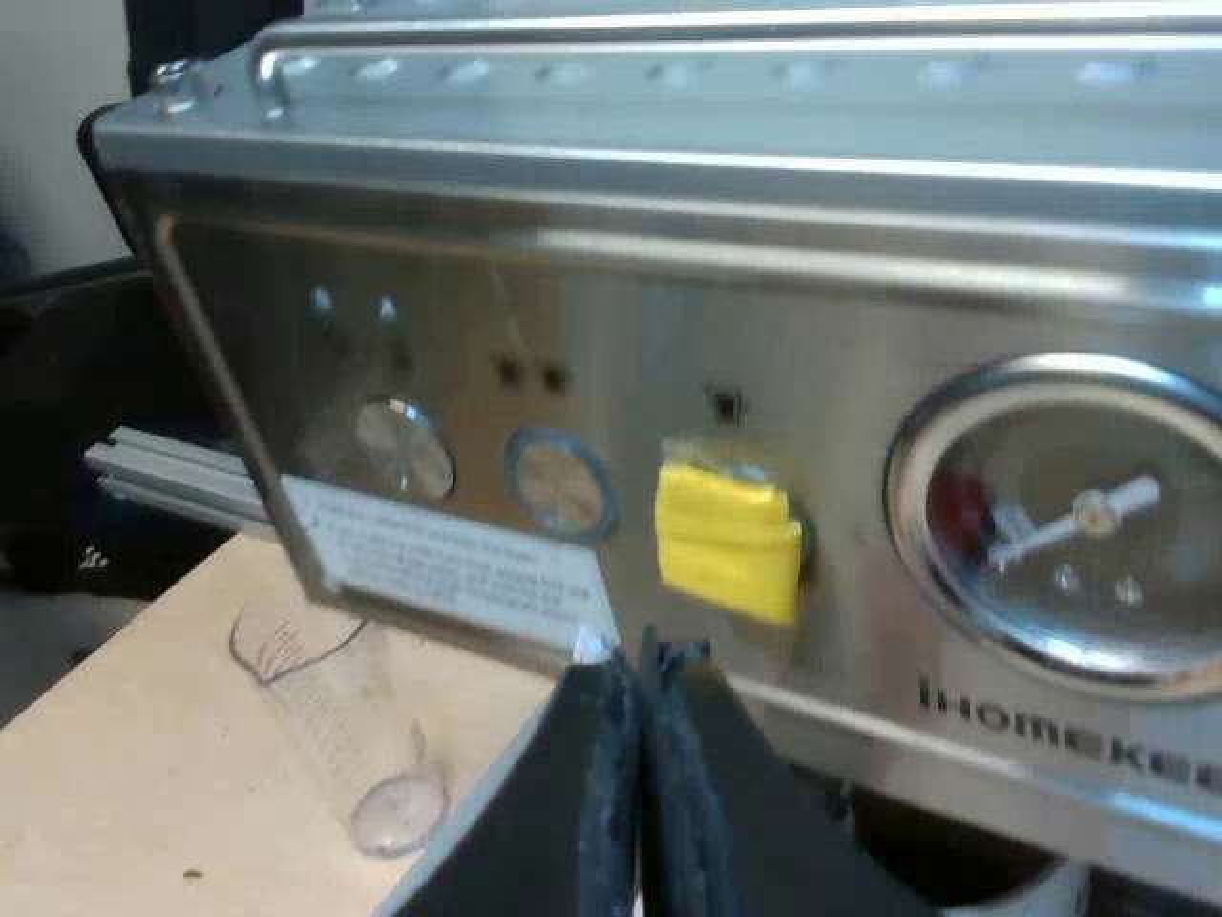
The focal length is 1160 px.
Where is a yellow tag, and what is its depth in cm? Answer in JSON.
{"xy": [726, 537], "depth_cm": 15.9}
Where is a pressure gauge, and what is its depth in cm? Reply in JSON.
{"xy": [1070, 526], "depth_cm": 13.7}
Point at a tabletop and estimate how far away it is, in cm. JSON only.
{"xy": [117, 767], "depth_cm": 54.4}
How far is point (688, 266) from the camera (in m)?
0.141
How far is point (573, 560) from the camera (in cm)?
18.4
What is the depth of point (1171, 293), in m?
0.116
